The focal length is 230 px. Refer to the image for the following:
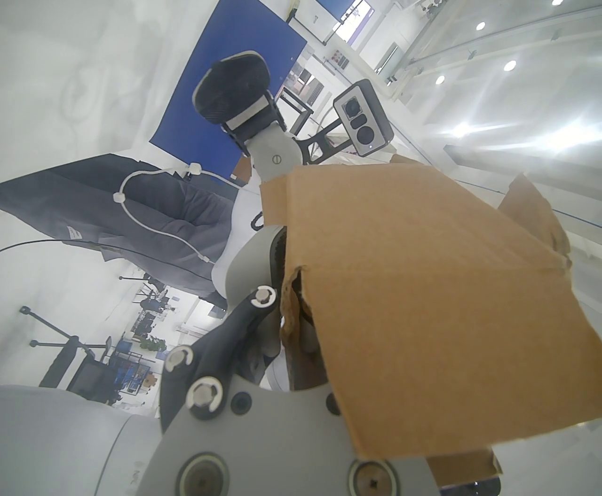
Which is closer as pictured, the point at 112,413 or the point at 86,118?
the point at 86,118

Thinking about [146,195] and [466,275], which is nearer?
[466,275]

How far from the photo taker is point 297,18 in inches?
172.58

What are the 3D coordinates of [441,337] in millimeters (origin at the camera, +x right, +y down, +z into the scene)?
(40, 24, 58)

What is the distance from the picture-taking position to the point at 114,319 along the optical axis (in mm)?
3518

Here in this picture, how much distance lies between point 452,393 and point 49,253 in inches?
88.47

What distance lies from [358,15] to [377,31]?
606 millimetres

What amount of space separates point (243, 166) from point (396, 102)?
6.198m

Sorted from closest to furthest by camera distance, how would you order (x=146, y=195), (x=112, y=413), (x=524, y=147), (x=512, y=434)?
(x=512, y=434)
(x=112, y=413)
(x=146, y=195)
(x=524, y=147)

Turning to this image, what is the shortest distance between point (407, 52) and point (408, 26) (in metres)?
0.571

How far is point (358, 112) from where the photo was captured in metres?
0.223

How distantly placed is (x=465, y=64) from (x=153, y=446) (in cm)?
678.0

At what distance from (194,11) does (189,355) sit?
0.511m

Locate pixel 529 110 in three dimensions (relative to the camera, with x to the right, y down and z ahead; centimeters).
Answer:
(402.0, -233.3, 340.2)

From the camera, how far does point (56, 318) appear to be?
6.127 feet

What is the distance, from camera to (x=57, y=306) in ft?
6.035

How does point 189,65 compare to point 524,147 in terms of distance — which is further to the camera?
point 524,147

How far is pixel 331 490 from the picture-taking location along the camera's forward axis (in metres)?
0.042

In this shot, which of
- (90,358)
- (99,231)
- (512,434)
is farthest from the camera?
(90,358)

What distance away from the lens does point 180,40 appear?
1.170 feet

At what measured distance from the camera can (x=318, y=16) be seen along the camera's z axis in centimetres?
418.1

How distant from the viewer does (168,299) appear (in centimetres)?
456.6

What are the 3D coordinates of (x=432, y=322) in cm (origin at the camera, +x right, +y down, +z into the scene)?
(3.8, 2.0, 6.0)
